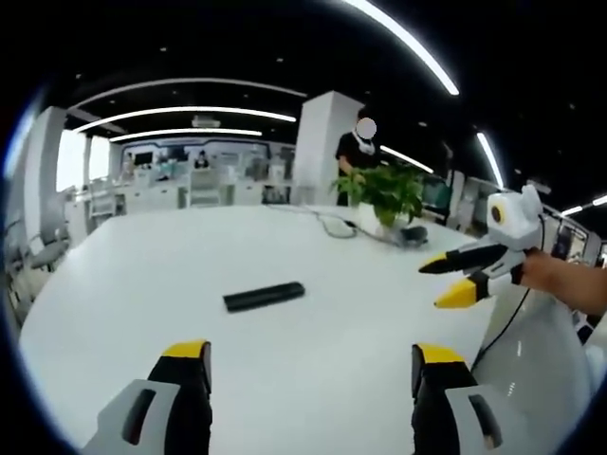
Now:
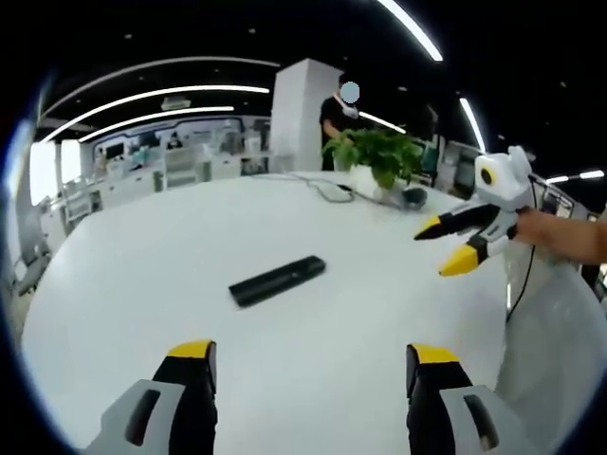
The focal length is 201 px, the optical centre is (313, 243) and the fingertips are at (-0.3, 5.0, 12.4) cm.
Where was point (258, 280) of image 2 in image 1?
[249, 294]
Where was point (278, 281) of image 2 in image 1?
[266, 296]
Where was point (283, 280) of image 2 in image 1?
[270, 296]
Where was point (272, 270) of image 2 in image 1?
[263, 288]
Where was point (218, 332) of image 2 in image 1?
[214, 335]
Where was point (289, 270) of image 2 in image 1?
[277, 290]
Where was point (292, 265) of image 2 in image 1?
[279, 287]
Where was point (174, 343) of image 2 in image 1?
[170, 343]
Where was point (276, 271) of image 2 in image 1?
[266, 289]
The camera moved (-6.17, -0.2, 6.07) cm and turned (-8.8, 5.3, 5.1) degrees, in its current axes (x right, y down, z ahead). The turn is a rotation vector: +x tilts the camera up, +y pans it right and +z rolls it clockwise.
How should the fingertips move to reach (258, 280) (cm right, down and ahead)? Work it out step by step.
Match in image 1: (249, 294)
Lens distortion: too large to triangulate
Depth by eye ≈ 26.6 cm
Right of the camera ≈ -7.6 cm
Down from the camera ≈ 5.1 cm
From the fingertips = (right, down, depth) - fingertips = (-7.6, 5.1, 26.6) - (-0.3, 5.0, 12.4) = (-7.3, 0.1, 14.2) cm
Between the fingers? no
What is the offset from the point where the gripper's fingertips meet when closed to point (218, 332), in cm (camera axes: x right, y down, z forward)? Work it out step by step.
Match in image 1: (214, 335)
Lens distortion: too large to triangulate
Depth by eye ≈ 19.1 cm
Right of the camera ≈ -10.6 cm
Down from the camera ≈ 9.9 cm
From the fingertips = (right, down, depth) - fingertips = (-10.6, 9.9, 19.1) - (-0.3, 5.0, 12.4) = (-10.3, 4.9, 6.7) cm
Between the fingers? no
